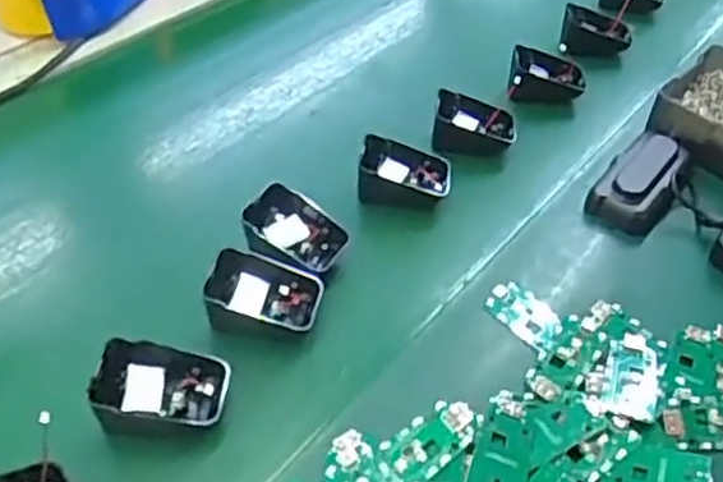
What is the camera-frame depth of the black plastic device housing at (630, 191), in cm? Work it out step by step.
Edge pixels: (675, 139), (608, 227)
Physical span parallel to the image plane ~ 8.6 cm
Span in pixels = sqrt((675 - 608)**2 + (227 - 139)**2) = 111 px
Focal length ~ 800 px
Depth = focal length * physical span / span in pixels = 800 * 8.6 / 111 = 62.0 cm
